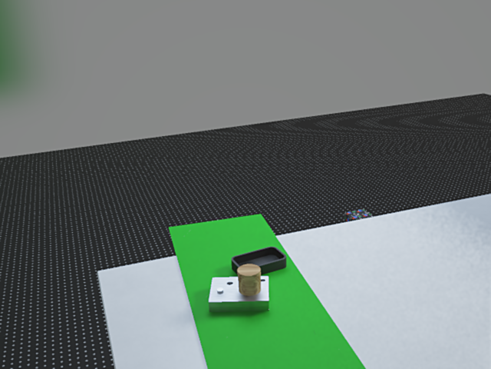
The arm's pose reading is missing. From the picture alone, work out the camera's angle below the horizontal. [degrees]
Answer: 21°.
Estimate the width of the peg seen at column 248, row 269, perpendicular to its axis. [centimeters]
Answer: 4.2cm.
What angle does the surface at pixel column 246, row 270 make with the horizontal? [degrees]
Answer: 0°.
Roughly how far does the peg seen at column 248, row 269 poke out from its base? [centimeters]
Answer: 4.1cm.
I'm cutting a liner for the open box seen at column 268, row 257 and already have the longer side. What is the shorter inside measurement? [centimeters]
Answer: 5.5cm.
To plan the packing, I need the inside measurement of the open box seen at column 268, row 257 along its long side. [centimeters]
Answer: 9.6cm.
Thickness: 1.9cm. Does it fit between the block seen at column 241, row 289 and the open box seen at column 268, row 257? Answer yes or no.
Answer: Yes.
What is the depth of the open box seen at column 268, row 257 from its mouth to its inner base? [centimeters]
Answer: 1.8cm.
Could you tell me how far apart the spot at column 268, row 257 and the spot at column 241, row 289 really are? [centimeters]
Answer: 17.4cm.
